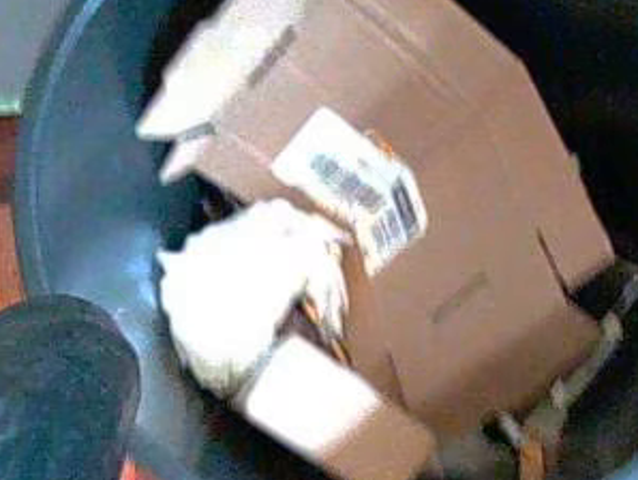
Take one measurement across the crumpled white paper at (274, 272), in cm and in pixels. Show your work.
True size ≈ 10.6 cm
Edge pixels: (175, 338), (339, 230)
Apparent size = √((339 - 175)² + (338 - 230)²) = 196 px
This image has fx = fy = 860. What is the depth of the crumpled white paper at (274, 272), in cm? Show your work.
Distance from the camera = focal length × true size / apparent size = 860 × 10.6 / 196 = 46.5 cm
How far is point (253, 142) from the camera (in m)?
0.448
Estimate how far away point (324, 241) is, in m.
0.471
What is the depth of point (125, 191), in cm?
42.2
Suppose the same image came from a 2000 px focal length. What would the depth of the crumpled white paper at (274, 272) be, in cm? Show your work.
Distance from the camera = focal length × true size / apparent size = 2000 × 10.6 / 196 = 108.2 cm
